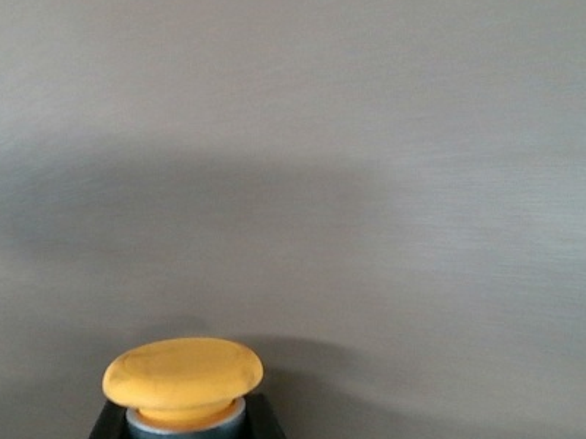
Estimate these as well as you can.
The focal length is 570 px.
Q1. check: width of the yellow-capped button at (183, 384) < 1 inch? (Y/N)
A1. N.

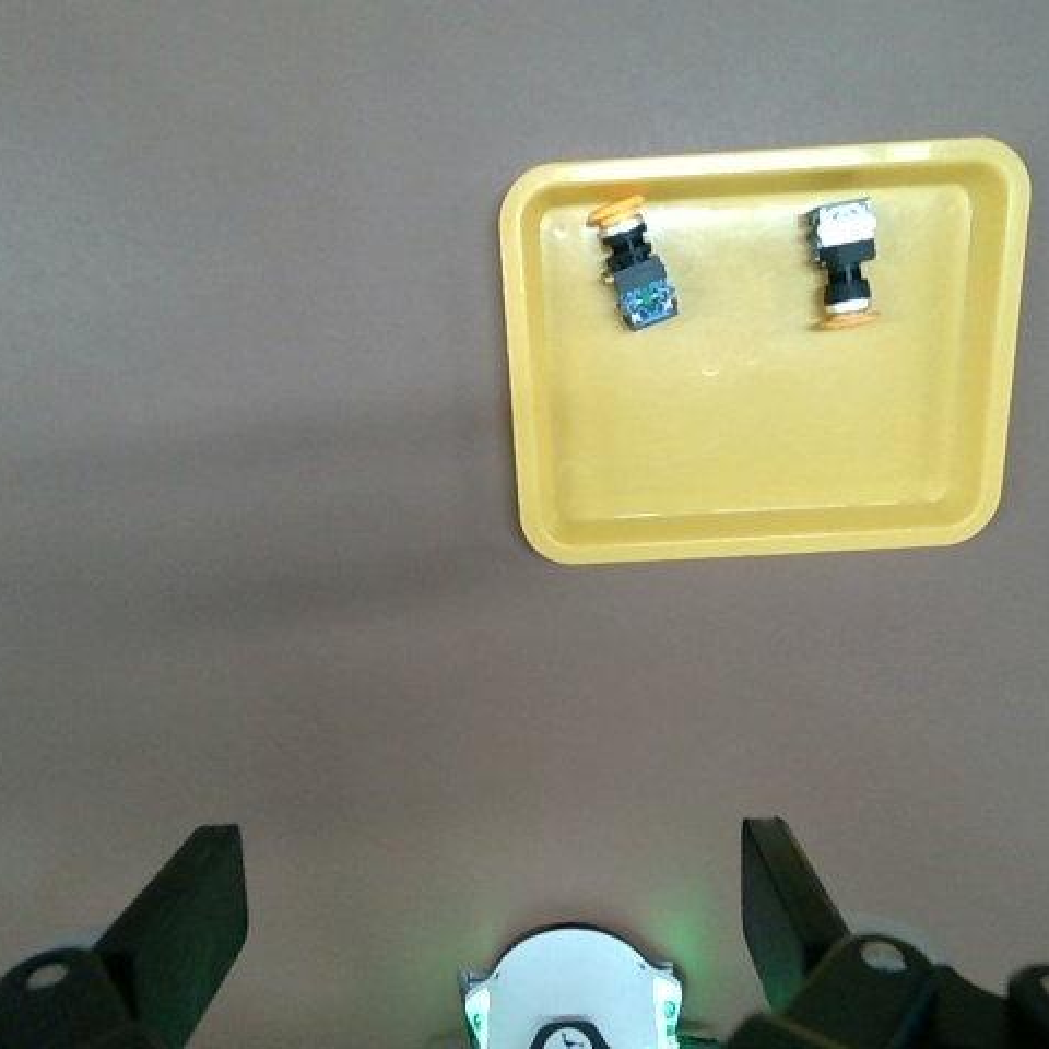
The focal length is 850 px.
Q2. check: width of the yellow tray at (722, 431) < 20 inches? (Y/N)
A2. Y.

